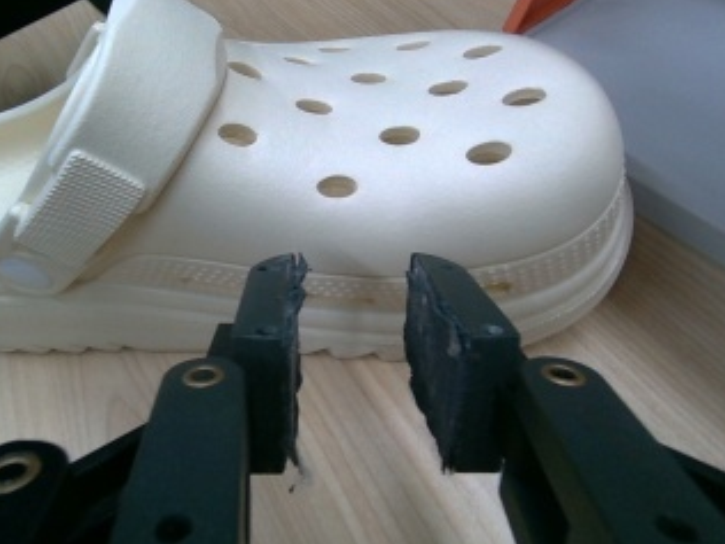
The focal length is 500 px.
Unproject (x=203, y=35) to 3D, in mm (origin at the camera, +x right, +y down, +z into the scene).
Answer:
(-42, -62, 127)

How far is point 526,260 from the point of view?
0.436ft

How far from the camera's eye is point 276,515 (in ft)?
0.460

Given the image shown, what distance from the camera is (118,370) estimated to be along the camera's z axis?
0.173 meters

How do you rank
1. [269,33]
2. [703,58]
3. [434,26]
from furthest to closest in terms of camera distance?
[269,33], [434,26], [703,58]

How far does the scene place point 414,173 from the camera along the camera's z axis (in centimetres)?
12.9

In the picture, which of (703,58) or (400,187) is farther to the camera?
(703,58)

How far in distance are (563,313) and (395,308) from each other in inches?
2.05

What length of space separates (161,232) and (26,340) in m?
0.090

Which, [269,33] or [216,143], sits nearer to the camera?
[216,143]

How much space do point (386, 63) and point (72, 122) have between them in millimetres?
96

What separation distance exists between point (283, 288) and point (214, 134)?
0.058 m

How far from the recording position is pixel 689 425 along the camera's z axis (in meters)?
0.141

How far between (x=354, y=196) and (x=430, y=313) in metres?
0.048

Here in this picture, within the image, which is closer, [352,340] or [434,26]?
[352,340]

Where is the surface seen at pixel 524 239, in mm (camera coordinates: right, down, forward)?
(40, -8, 129)

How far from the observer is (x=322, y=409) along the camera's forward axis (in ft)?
0.510

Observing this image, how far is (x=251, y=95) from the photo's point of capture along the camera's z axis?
136 mm

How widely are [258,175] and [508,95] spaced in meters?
0.074

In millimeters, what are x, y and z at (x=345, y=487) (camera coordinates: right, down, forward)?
(-5, 62, 142)

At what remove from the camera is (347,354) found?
16.2 centimetres

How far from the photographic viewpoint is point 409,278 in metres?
0.105

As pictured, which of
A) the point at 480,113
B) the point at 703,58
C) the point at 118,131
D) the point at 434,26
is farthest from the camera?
the point at 434,26
